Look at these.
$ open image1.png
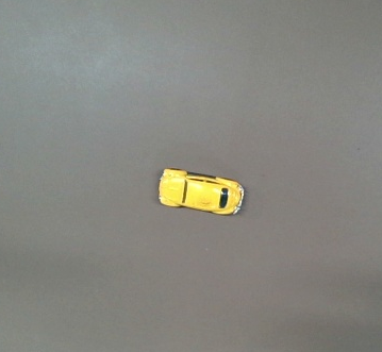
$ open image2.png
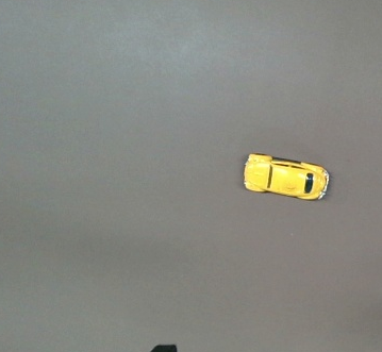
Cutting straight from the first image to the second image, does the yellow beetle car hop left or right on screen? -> right
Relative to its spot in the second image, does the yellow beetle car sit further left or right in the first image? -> left
